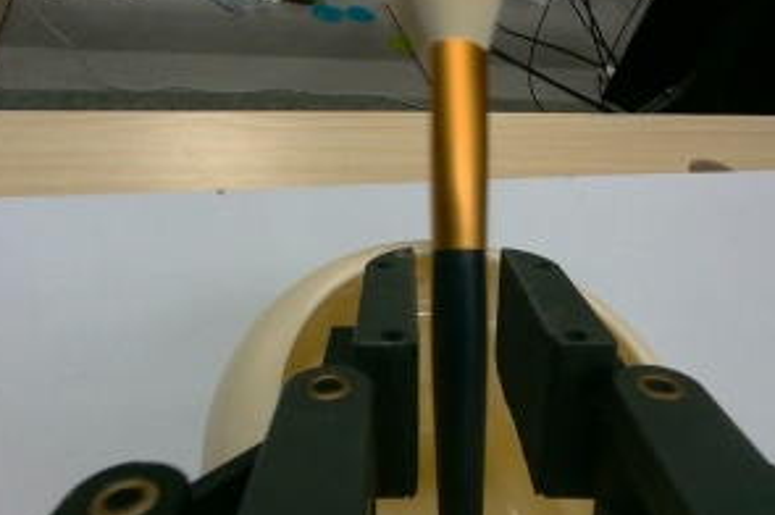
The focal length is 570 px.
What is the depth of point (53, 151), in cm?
30.9
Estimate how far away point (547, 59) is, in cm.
195.5
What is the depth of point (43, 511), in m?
0.172
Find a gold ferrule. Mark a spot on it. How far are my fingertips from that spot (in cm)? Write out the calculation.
Where the fingertips would meet: pixel (461, 295), depth ≈ 11.4 cm
Gold ferrule: pixel (461, 137), depth ≈ 8.7 cm
Forward = object depth - fingertip depth = 8.7 - 11.4 = -2.7 cm
Right of the fingertips ≈ -0.2 cm
Down from the fingertips ≈ -2.6 cm
Total distance = √(forward² + right² + down²) = √((-2.7)² + (-0.2)² + (-2.6)²) = 3.8 cm
